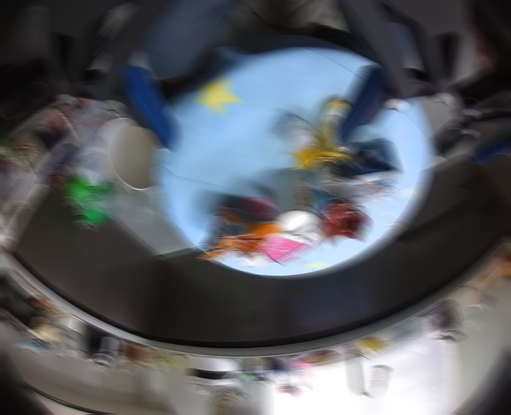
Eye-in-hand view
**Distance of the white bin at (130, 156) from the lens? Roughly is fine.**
47 cm

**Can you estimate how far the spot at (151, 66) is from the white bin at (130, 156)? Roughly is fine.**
28 cm

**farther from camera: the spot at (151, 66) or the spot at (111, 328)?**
The spot at (111, 328)

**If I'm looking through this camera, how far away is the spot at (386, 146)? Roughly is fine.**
26 cm

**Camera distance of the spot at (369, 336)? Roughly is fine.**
59 cm

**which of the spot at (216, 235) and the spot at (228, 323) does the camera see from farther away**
The spot at (228, 323)

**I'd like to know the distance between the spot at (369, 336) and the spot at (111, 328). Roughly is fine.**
143 cm

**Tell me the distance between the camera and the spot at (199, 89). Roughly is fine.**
22 cm

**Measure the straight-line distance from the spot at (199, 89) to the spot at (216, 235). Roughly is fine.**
22 cm

